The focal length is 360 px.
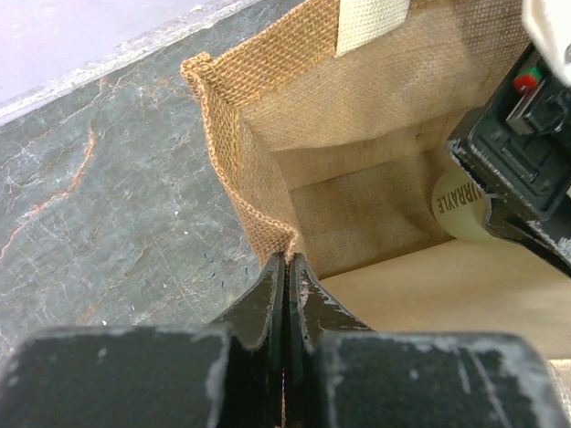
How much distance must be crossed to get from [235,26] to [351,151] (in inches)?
8.59

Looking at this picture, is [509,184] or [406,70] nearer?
[509,184]

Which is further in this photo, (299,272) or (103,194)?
(103,194)

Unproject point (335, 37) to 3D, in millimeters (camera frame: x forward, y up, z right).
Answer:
(154, 77, 22)

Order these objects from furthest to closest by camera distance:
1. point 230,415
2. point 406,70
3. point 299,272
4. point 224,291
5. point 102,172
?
point 102,172 → point 224,291 → point 406,70 → point 299,272 → point 230,415

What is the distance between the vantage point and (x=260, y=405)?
2.21 inches

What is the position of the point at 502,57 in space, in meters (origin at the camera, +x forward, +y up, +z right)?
(0.188, 0.085, 0.117)

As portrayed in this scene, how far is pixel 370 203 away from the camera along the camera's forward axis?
1.198 feet

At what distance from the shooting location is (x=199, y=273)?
14.51 inches

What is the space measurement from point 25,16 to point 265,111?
306mm

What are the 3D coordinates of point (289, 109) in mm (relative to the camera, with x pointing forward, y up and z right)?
(177, 52, 2)

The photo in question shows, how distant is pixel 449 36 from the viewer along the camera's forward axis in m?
0.177

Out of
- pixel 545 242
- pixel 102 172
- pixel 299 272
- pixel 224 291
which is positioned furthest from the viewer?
pixel 102 172

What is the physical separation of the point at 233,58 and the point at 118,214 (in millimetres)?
300

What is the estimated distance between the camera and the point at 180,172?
39.0cm

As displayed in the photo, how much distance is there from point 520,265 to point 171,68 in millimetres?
398

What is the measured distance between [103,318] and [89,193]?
136 millimetres

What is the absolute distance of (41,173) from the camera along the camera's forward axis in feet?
1.325

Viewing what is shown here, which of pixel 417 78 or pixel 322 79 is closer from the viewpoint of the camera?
pixel 322 79

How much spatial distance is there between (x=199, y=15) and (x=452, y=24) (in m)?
0.324

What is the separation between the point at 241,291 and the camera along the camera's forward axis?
36.2cm

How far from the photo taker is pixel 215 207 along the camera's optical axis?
1.246 ft

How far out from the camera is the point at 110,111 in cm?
41.1
